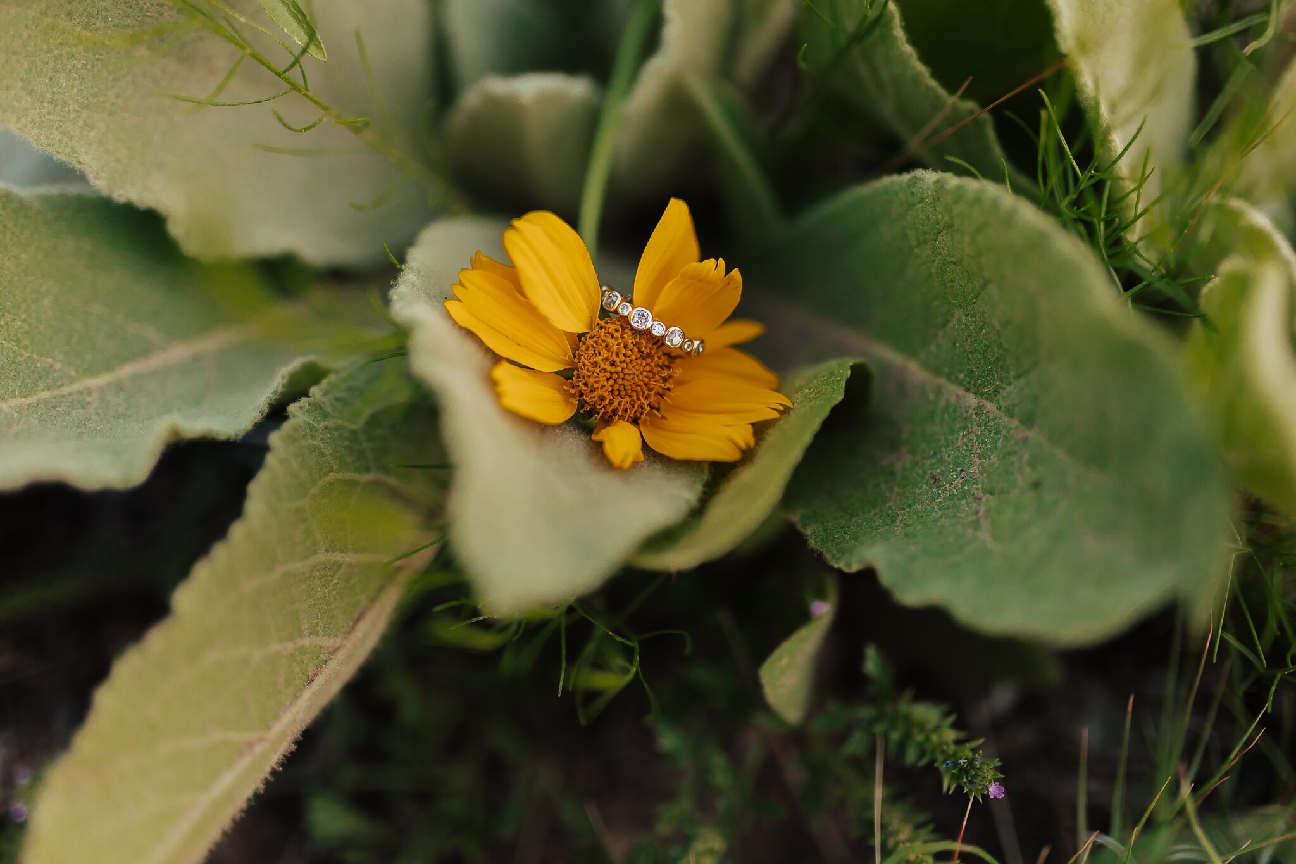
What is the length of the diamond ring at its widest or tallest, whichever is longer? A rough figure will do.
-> 19 mm
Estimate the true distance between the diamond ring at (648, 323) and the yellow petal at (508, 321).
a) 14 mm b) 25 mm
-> b)
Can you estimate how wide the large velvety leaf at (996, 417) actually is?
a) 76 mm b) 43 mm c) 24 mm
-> a)
